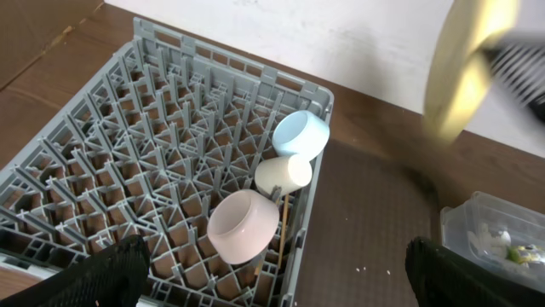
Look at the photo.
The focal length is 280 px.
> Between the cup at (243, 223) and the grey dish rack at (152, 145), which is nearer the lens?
The cup
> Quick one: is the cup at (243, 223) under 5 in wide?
Yes
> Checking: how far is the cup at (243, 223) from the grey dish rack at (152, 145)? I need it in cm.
27.6 cm
